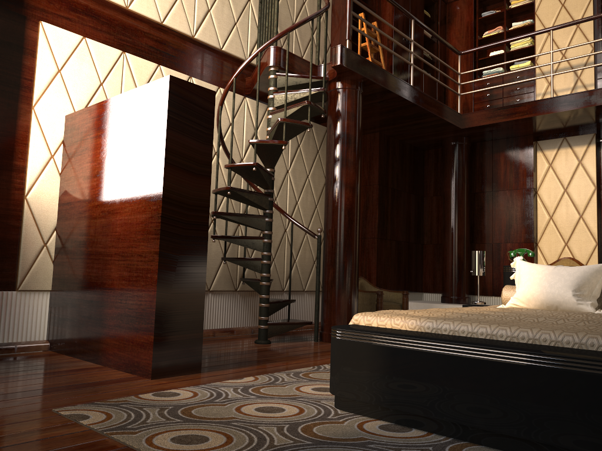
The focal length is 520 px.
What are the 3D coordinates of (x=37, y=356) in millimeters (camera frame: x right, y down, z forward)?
(-1578, 783, 3121)

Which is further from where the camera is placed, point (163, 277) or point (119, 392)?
point (163, 277)

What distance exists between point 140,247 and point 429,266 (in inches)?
179

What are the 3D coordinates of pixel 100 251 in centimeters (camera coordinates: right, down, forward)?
(-116, 15, 302)

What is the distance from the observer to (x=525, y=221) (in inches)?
228

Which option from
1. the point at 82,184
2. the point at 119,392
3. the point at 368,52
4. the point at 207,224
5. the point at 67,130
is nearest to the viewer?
the point at 119,392

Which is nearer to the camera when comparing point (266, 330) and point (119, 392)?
point (119, 392)

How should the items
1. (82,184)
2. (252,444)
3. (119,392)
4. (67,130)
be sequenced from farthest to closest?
(67,130) → (82,184) → (119,392) → (252,444)

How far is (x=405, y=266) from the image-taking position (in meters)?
6.28

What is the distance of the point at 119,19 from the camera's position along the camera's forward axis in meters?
3.95

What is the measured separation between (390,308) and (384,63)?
2.62 m

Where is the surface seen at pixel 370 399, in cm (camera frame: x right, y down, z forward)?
(26, 65, 196)

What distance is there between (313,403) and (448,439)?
0.61 meters

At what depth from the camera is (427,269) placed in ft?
21.5

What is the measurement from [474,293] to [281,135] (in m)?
3.38

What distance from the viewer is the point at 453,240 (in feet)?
19.5

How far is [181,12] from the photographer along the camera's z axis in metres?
4.26

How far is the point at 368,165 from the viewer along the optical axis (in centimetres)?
602

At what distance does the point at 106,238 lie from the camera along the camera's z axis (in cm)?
299

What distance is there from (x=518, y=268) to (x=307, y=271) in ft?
8.17

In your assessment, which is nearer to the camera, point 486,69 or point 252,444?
point 252,444

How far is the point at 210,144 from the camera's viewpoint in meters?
2.89

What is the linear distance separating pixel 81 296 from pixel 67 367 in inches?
18.4
